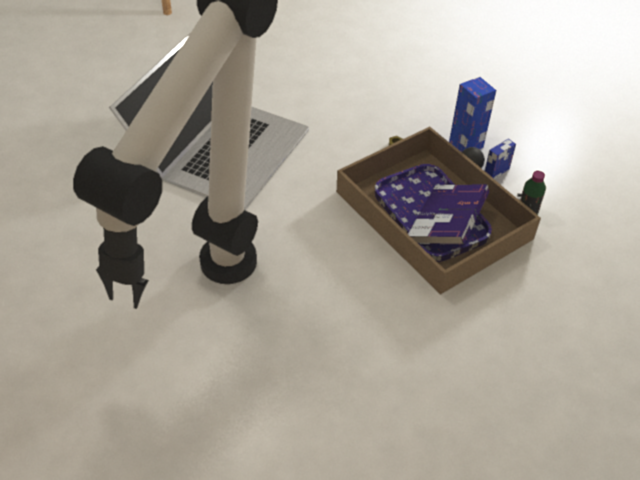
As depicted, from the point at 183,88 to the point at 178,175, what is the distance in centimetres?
69.7

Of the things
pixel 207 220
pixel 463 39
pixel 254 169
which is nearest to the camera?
pixel 207 220

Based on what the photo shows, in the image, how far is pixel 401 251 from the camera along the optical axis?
1878 millimetres

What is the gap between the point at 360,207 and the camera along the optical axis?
6.414 feet

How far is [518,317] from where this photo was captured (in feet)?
5.828

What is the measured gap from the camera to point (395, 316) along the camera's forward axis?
1.771 meters

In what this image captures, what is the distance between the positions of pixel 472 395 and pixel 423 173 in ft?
2.148

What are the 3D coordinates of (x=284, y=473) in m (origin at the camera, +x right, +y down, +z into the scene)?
(-0.067, 0.443, 1.519)

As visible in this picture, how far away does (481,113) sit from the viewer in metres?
2.041

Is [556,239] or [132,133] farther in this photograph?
[556,239]

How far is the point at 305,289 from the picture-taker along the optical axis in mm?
1816

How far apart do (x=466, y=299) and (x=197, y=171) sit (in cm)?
75.4

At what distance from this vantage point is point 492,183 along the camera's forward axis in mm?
1963

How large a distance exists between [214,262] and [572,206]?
2.969 feet

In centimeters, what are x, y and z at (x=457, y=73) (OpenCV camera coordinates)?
(40.7, -49.3, 237.3)

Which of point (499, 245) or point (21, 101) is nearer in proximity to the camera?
point (499, 245)

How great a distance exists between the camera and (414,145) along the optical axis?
2093 millimetres
